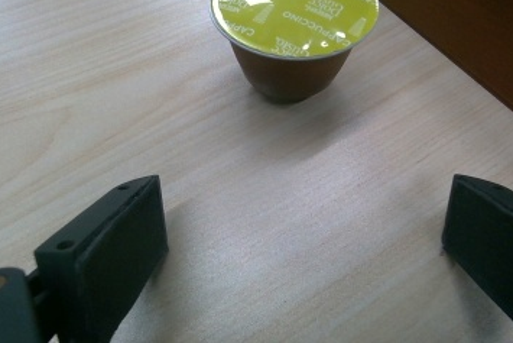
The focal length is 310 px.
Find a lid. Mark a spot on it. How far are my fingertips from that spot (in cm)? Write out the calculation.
Where the fingertips would meet: at (299, 190), depth ≈ 11.4 cm
Lid: at (295, 26), depth ≈ 10.0 cm
Ahead = object depth - fingertip depth = 10.0 - 11.4 = -1.4 cm
Right of the fingertips ≈ -0.2 cm
Down from the fingertips ≈ -5.3 cm
Distance = √(ahead² + right² + down²) = √((-1.4)² + (-0.2)² + (-5.3)²) = 5.5 cm
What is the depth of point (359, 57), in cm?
14.4
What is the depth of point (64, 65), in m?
0.140
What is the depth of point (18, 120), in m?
0.126
